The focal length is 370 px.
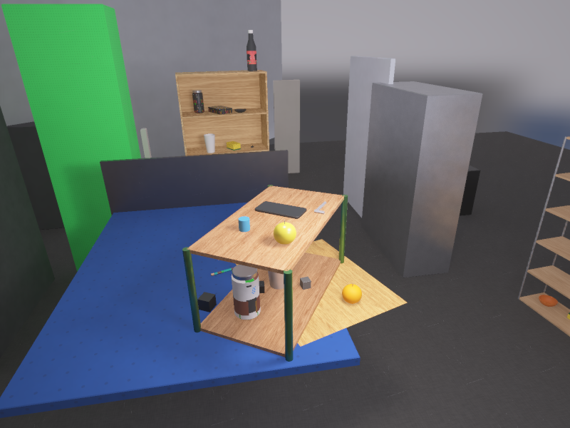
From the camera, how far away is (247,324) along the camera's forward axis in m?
1.080

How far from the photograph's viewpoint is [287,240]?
95.6cm

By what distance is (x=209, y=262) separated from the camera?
1416 millimetres

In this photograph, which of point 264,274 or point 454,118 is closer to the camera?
point 264,274

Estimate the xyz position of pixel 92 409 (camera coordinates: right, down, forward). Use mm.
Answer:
(-790, 801, 1539)

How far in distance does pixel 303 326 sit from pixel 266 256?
0.905ft

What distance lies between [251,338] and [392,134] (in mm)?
1742

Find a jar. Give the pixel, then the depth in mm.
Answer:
(246, 292), 1049 mm

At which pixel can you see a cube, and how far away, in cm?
[206,302], 113.4 cm

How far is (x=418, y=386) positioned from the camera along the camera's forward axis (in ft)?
5.308

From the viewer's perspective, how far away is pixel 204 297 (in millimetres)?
1153

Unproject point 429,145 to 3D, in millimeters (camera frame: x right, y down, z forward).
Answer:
(785, -369, 2027)

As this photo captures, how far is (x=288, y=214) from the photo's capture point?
1136mm

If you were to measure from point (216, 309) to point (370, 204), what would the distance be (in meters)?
1.908

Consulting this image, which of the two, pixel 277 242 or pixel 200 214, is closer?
pixel 277 242

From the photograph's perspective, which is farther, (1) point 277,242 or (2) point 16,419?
(2) point 16,419

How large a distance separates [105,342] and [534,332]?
199.1cm

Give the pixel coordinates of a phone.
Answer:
(281, 210)

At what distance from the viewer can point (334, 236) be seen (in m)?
2.894

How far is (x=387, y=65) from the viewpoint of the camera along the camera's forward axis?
2471 millimetres
